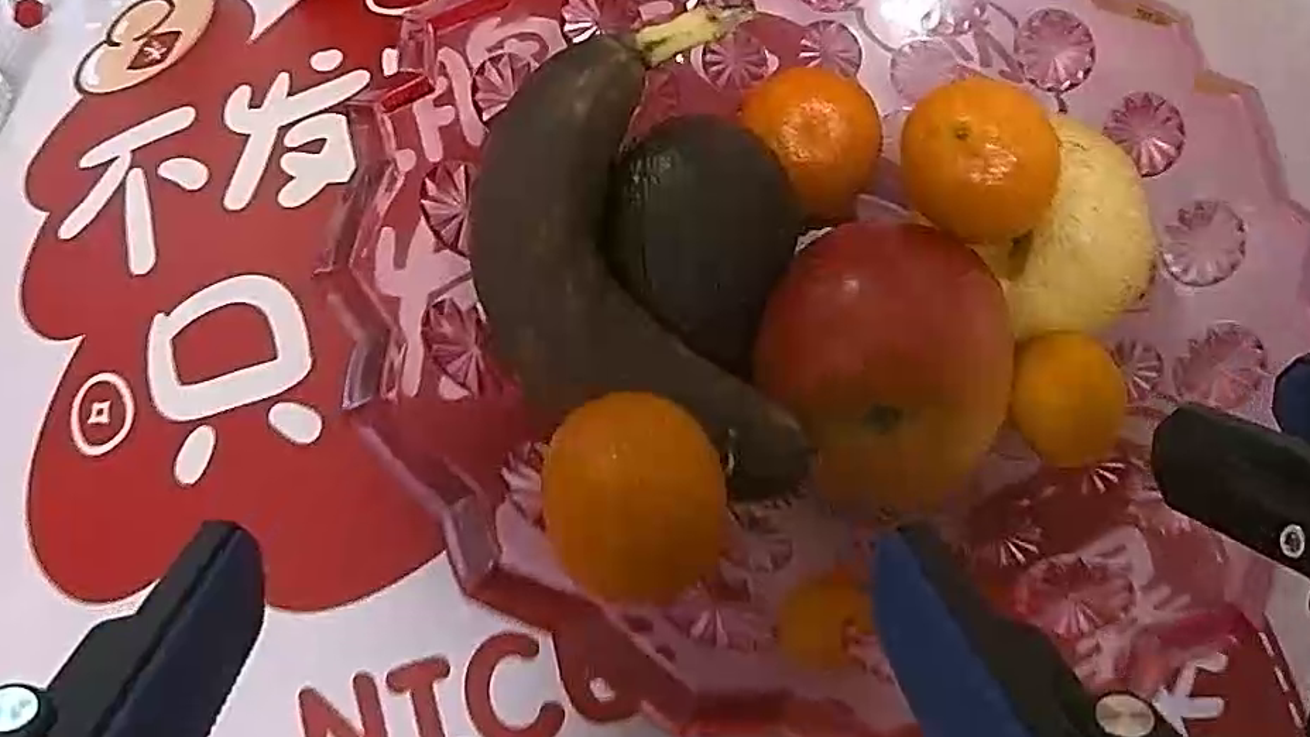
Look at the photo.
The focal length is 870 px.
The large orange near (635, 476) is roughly 1.3 inches across.
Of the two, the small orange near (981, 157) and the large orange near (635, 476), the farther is the small orange.
